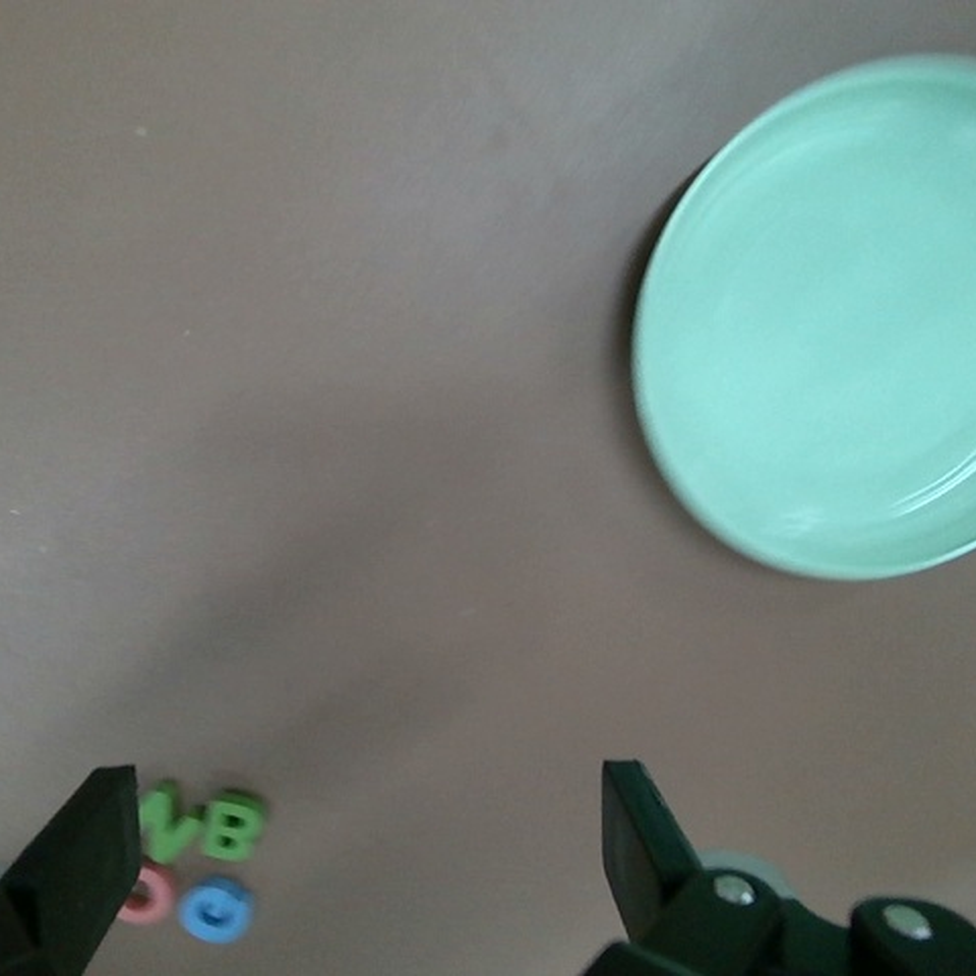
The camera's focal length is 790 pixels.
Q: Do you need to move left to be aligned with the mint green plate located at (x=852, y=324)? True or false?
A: False.
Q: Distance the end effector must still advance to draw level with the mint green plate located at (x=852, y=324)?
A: 17.6 cm.
